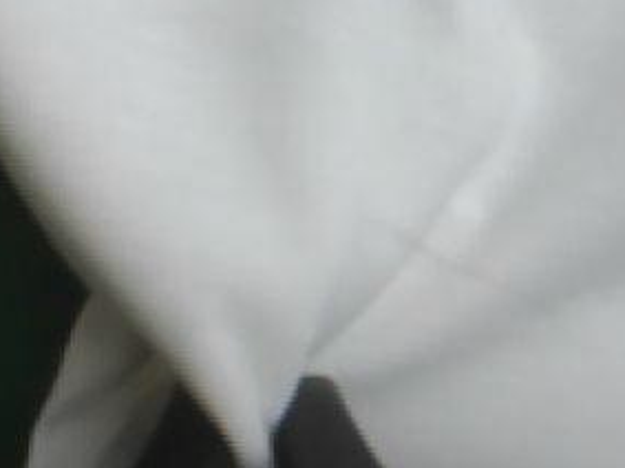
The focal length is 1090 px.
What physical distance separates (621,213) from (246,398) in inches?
2.07

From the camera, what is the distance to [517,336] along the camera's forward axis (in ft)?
0.425

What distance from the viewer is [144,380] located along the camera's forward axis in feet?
0.378

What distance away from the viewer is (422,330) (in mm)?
127

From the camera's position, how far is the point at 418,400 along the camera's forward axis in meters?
0.126

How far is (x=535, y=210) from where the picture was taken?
5.18 inches

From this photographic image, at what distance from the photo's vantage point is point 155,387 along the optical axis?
0.378 feet

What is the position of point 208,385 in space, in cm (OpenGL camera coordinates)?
(-1.1, -1.5, -11.2)

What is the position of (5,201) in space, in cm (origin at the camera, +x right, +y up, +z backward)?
(-3.2, 0.3, -11.2)

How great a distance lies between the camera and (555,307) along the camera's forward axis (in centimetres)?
13.1

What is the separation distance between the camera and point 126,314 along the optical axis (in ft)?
0.375

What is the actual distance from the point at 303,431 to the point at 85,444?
0.026 m

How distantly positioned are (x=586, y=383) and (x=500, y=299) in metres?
0.014

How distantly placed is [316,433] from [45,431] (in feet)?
0.102
